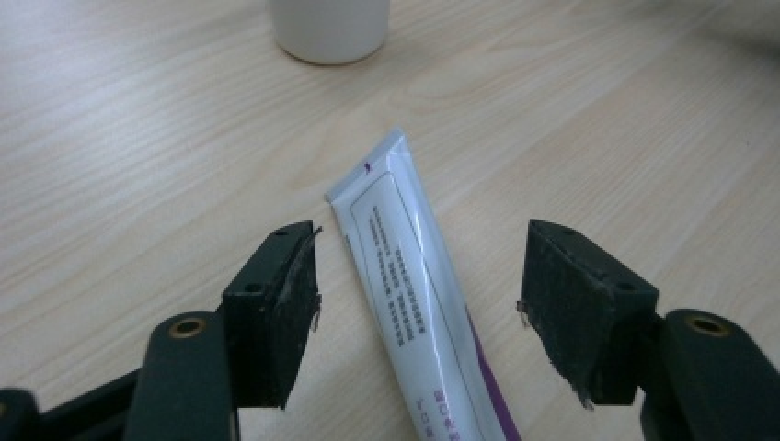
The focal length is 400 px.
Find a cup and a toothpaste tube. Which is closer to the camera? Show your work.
Cup: pixel (332, 32), depth ~ 20.8 cm
Toothpaste tube: pixel (457, 405), depth ~ 10.4 cm
Depths: 10.4 < 20.8
Closer to the camera: toothpaste tube
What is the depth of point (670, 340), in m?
0.063
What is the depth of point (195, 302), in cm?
14.5
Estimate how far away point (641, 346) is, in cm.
7.0
